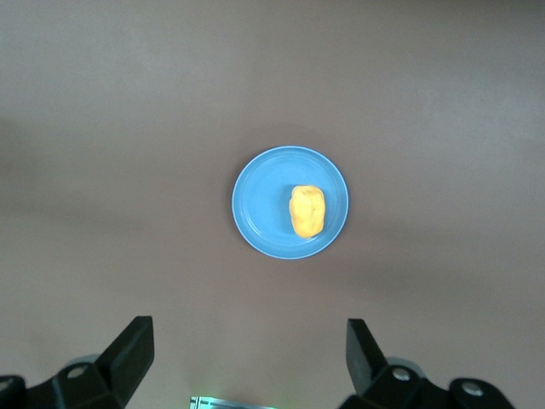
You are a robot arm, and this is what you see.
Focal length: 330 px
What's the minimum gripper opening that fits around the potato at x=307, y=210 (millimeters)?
59 mm
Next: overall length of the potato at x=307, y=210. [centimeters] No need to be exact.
9 cm
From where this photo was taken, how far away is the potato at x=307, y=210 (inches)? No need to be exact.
21 in
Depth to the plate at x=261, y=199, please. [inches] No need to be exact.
23 in
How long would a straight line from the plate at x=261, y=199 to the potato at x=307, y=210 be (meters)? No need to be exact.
0.09 m
